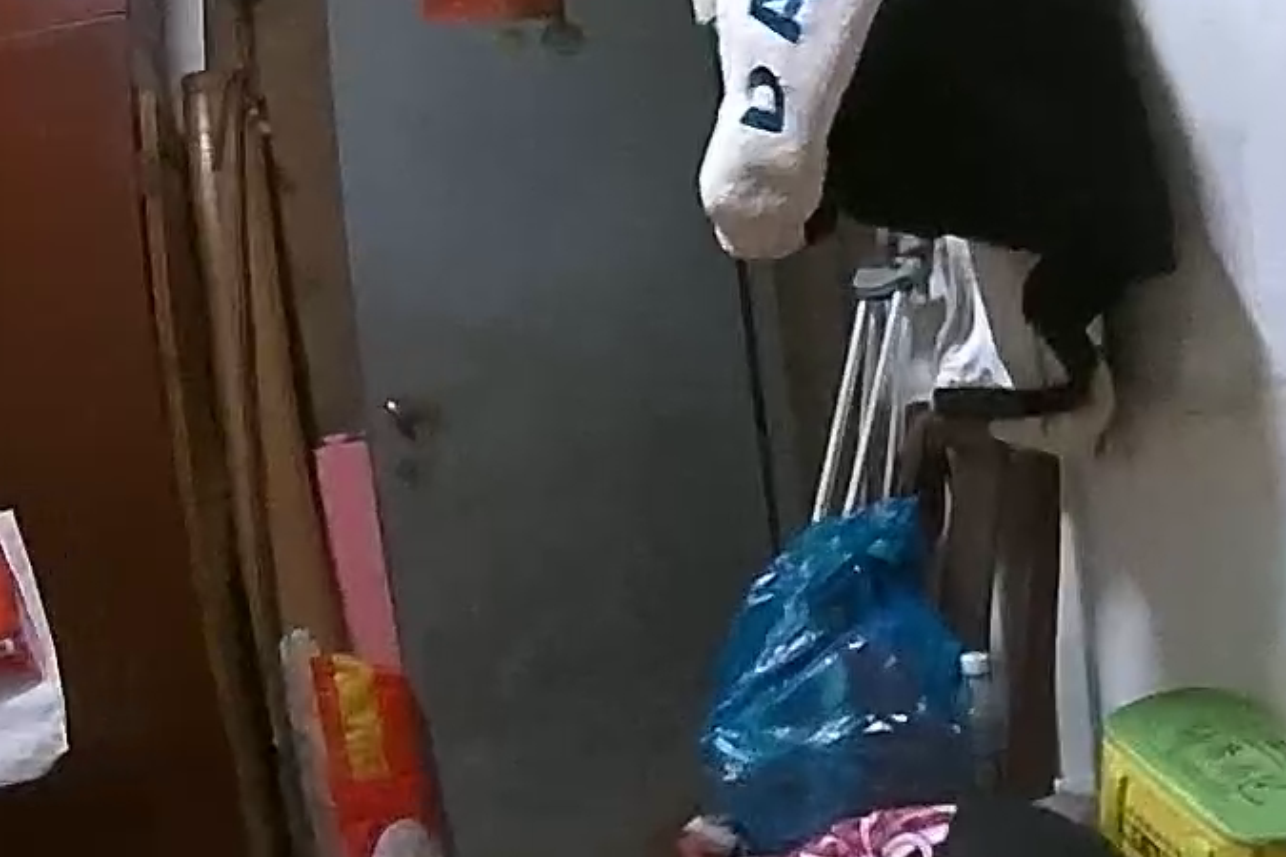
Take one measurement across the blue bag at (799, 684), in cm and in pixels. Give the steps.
True span: about 29.8 cm
Edges: (711, 712), (955, 637)
Apparent span = sqrt((955 - 711)^2 + (712 - 637)^2) = 255 px
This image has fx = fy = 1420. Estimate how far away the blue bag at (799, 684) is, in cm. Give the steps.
Depth = focal length * true span / apparent span = 1420 * 29.8 / 255 = 165.9 cm
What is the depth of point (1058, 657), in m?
1.728
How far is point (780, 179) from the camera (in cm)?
116.4
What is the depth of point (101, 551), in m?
2.051
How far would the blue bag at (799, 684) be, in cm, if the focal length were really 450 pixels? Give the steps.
Depth = focal length * true span / apparent span = 450 * 29.8 / 255 = 52.6 cm
